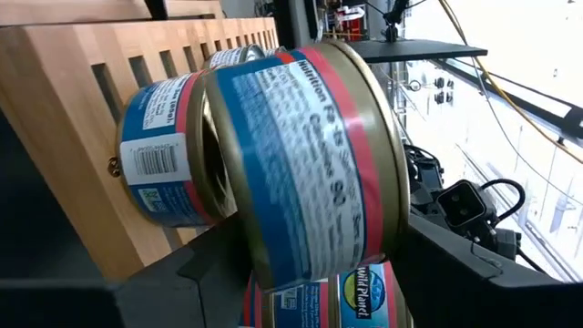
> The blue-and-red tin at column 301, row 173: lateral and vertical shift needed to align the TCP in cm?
Left: 0.8 cm; up: 2.7 cm.
